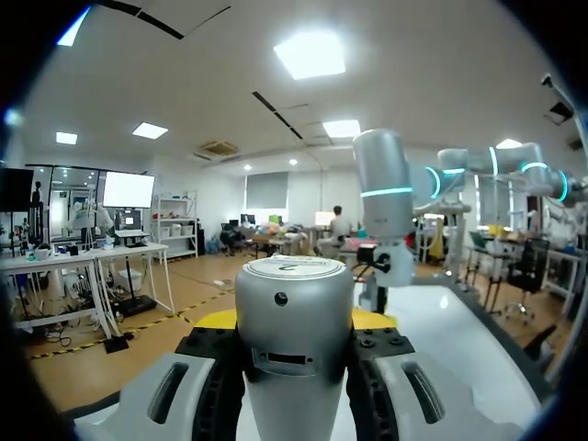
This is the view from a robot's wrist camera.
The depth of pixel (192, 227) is 4.49 m.
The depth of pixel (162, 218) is 3.57 m.
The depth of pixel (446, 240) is 3.39 m.
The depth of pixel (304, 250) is 3.78 m.
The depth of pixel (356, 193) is 4.97 m.
